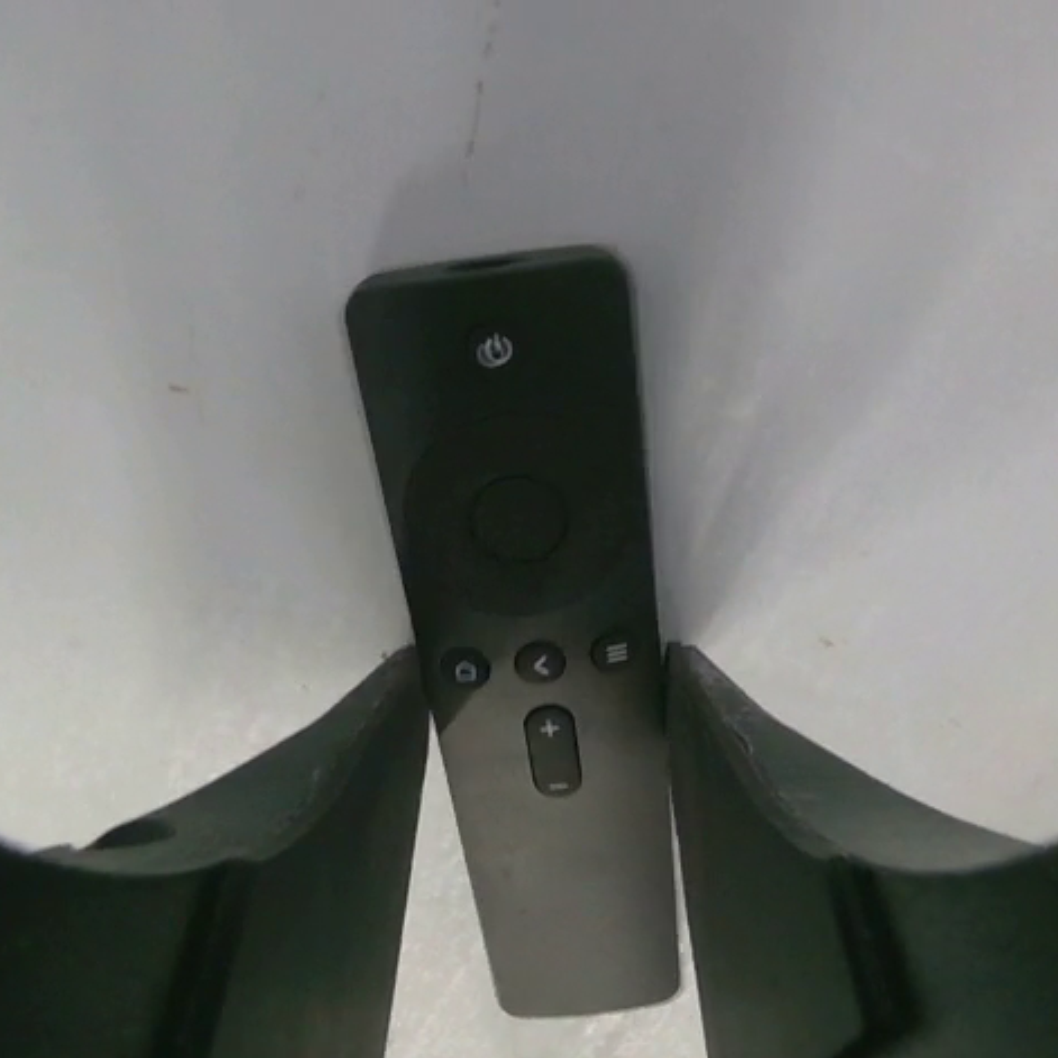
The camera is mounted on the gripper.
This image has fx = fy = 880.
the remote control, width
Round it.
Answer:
4 centimeters.
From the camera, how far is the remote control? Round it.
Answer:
13 centimeters.
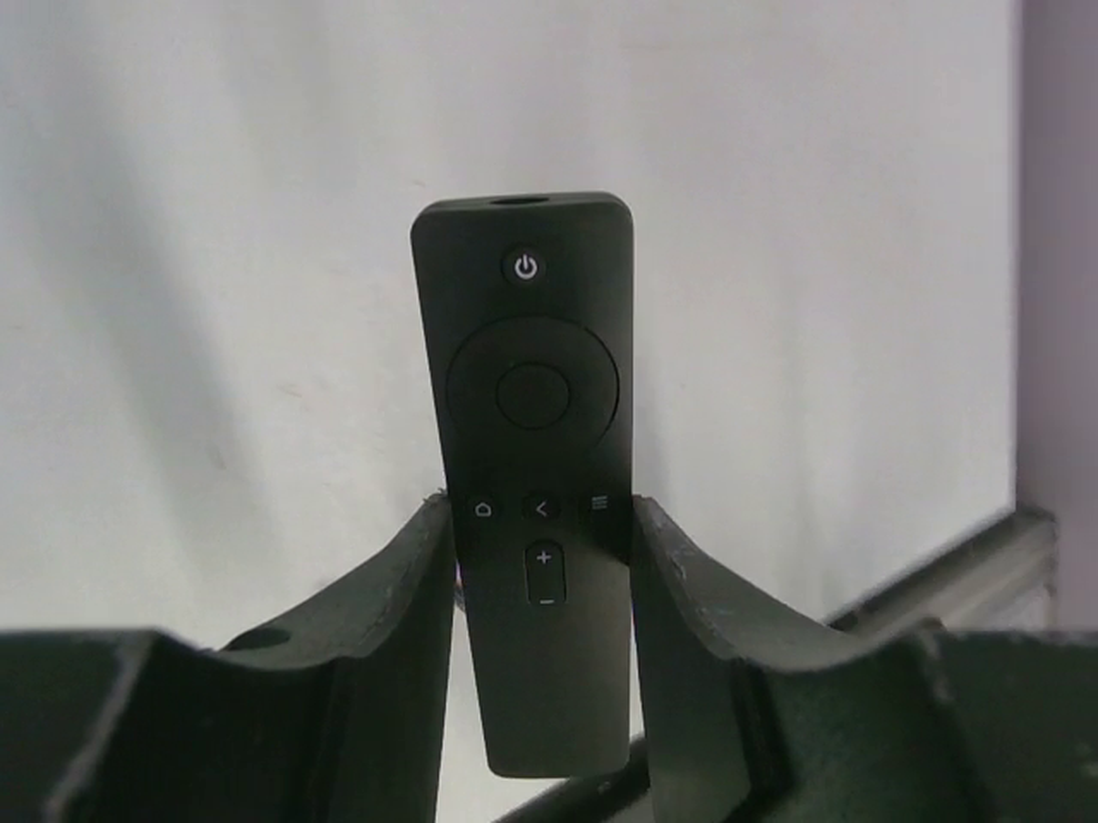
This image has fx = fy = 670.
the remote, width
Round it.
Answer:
4 centimeters.
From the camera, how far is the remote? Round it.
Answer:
12 centimeters.
